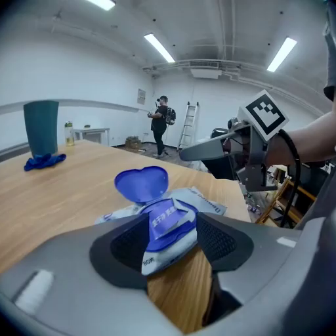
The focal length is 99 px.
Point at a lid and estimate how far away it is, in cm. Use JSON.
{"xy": [141, 182], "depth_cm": 18.3}
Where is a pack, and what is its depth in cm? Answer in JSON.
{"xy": [193, 200], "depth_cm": 18.5}
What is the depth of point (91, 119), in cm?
211.6
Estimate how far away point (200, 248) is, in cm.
11.9
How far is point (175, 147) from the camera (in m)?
4.054
